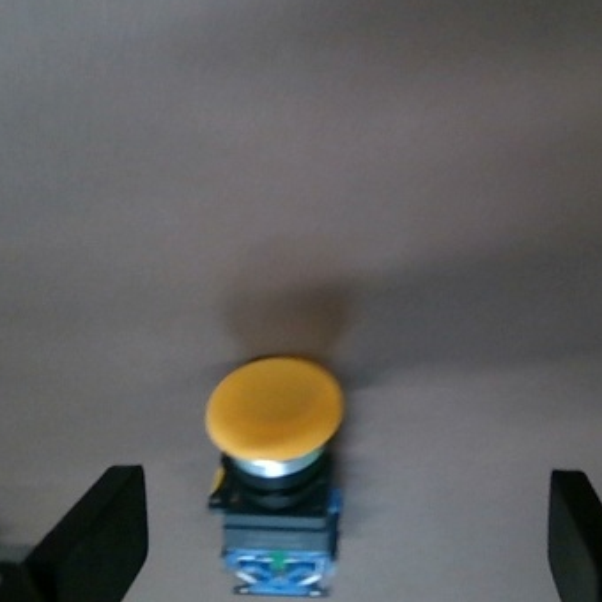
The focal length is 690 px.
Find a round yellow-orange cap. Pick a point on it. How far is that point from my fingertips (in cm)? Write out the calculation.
Where the fingertips would meet: at (356, 485), depth ≈ 16.4 cm
Round yellow-orange cap: at (277, 409), depth ≈ 19.6 cm
Forward = object depth - fingertip depth = 19.6 - 16.4 = 3.2 cm
Right of the fingertips ≈ -2.5 cm
Down from the fingertips ≈ -1.0 cm
Total distance = sqrt(forward^2 + right^2 + down^2) = sqrt(3.2^2 + (-2.5)^2 + (-1.0)^2) = 4.2 cm
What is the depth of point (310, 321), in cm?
20.8
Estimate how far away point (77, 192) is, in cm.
18.7
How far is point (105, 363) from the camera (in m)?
0.214
